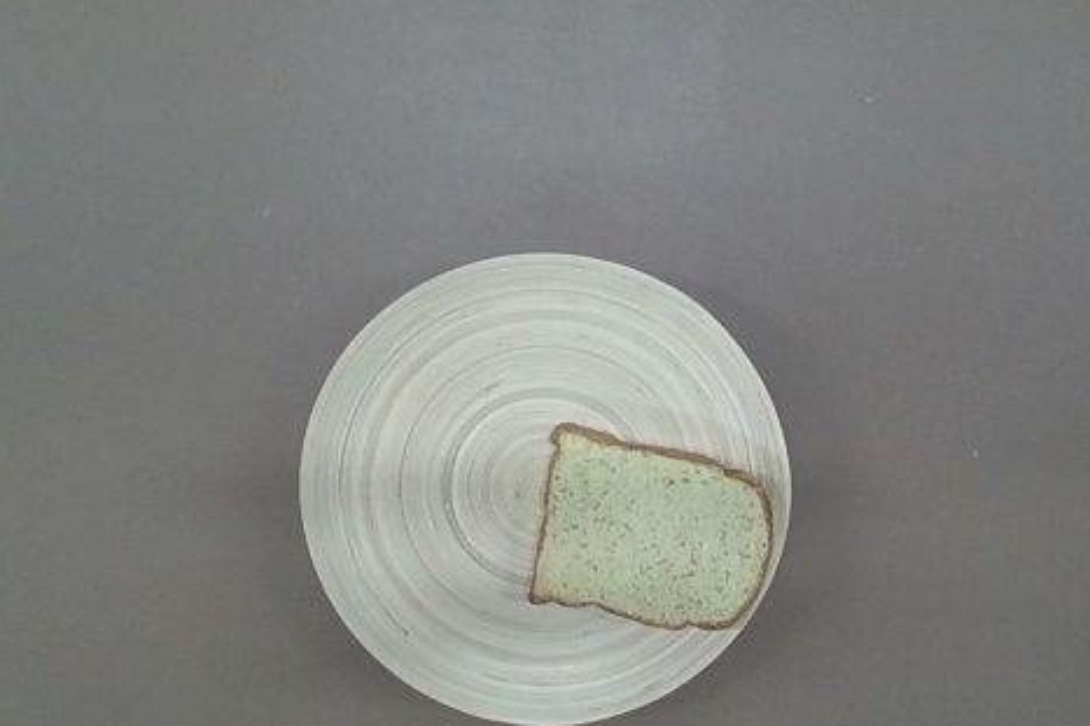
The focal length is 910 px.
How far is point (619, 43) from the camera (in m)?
0.54
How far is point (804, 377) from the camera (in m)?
0.58
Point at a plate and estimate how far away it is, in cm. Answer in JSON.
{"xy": [435, 491], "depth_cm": 57.1}
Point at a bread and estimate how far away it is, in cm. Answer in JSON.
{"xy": [654, 531], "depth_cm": 54.9}
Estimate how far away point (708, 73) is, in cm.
54.0
